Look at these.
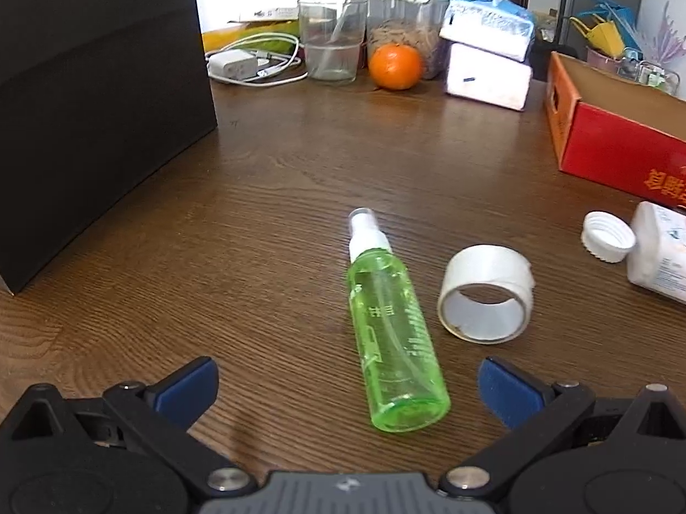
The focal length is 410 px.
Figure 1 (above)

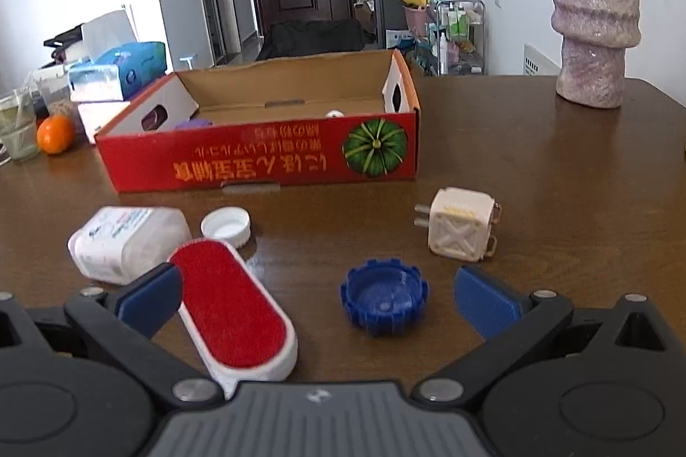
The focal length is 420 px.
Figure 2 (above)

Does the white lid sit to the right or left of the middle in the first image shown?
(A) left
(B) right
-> (B) right
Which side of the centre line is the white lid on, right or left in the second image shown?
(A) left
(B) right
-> (A) left
